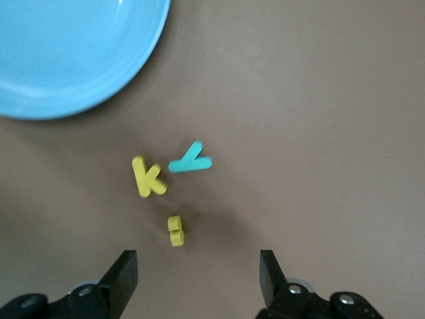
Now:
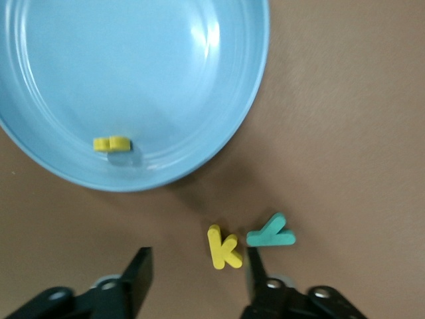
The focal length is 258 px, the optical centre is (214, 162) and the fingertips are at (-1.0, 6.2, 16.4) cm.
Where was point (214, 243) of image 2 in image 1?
[138, 172]
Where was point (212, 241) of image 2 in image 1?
[137, 170]
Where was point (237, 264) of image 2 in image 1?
[161, 190]
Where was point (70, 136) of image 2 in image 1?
out of view
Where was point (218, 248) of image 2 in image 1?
[142, 176]
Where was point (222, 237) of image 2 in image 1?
[147, 167]
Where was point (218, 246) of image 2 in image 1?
[143, 174]
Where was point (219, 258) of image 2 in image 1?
[144, 186]
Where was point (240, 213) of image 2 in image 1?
[162, 144]
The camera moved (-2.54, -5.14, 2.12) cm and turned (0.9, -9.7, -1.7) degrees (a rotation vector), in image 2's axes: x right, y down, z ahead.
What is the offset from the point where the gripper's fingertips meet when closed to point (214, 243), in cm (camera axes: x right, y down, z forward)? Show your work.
In image 1: (138, 172)
Lens distortion: small
Corrected for the turn = (138, 172) rotated by (-0.9, 9.7, 1.7) degrees = (183, 174)
Disparity in y = 174 - 243 = -69 px
Pixels from centre = 174 - 162 = 12 px
Depth = (focal length · move down - pixels from centre · move ahead) / disparity = (258 · (-5.14) - 12 · 2.12) / (-69) = (-1326.12 - 25.44) / (-69) = -1351.56 / (-69) = 19.6 cm
Right of the camera = (x - centre x) · depth / focal length = (214 - 214) · 19.6 / 258 = 0.0 cm
Down from the camera = (y - centre y) · depth / focal length = (243 - 162) · 19.6 / 258 = 6.2 cm
From the fingertips = (right, down, depth) - fingertips = (0.0, 6.2, 19.6) - (-1.0, 6.2, 16.4) = (1.0, 0.0, 3.2) cm
Is that point where the fingertips would close? no
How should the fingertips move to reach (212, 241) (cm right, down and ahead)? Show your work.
In image 1: (137, 170)
Lens distortion: small
Corrected for the turn = (137, 170) rotated by (-0.9, 9.7, 1.7) degrees = (182, 172)
Disparity in y = 172 - 241 = -69 px
Pixels from centre = 172 - 162 = 10 px
Depth = (focal length · move down - pixels from centre · move ahead) / disparity = (258 · (-5.14) - 10 · 2.12) / (-69) = (-1326.12 - 21.2) / (-69) = -1347.32 / (-69) = 19.5 cm
Right of the camera = (x - centre x) · depth / focal length = (212 - 214) · 19.5 / 258 = -0.2 cm
Down from the camera = (y - centre y) · depth / focal length = (241 - 162) · 19.5 / 258 = 6.0 cm
From the fingertips = (right, down, depth) - fingertips = (-0.2, 6.0, 19.5) - (-1.0, 6.2, 16.4) = (0.8, -0.2, 3.1) cm
Is that point where the fingertips would close? no
